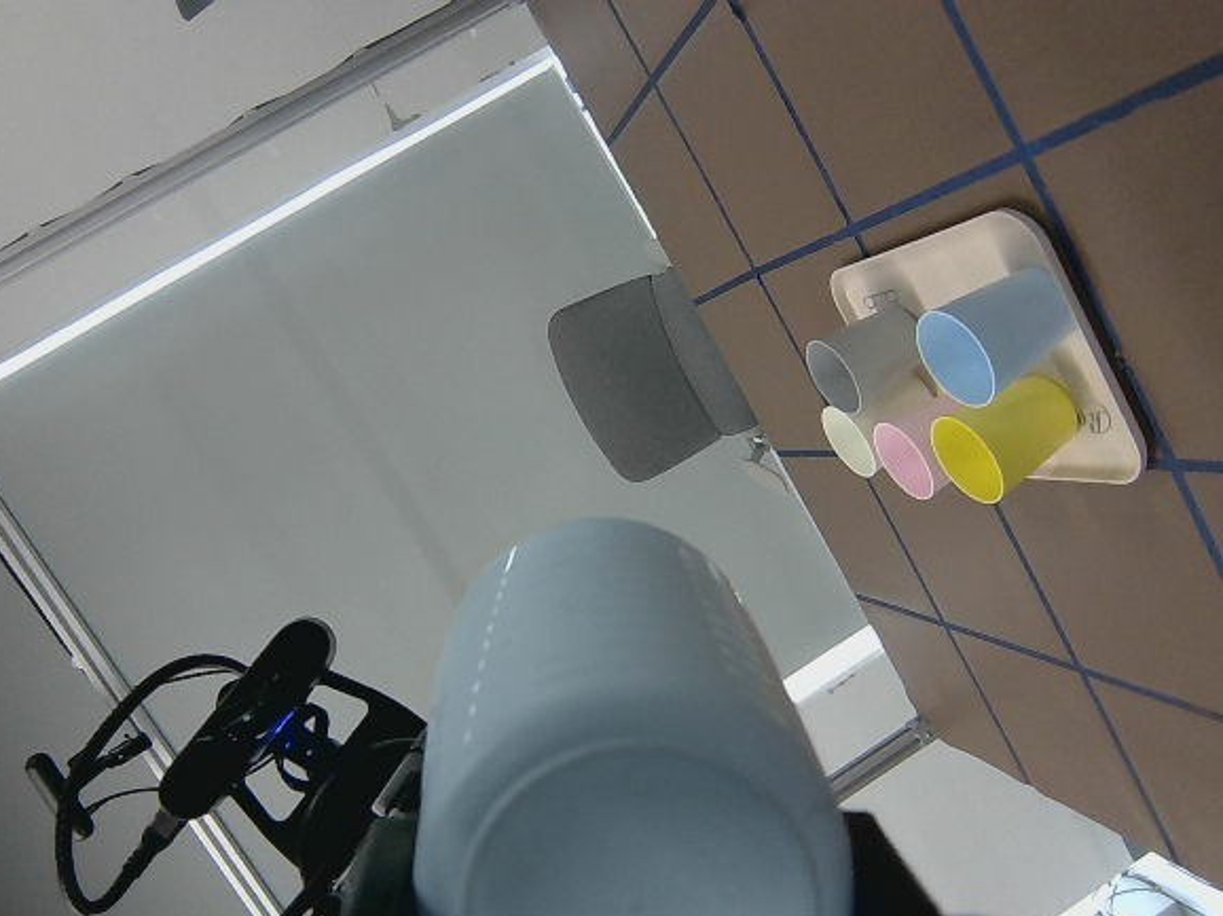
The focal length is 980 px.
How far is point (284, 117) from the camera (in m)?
1.198
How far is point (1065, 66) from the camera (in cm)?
56.4
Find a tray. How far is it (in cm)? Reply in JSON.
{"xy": [953, 263], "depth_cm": 76.1}
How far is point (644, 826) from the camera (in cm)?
12.1
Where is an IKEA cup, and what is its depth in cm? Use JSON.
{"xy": [858, 364], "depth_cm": 83.7}
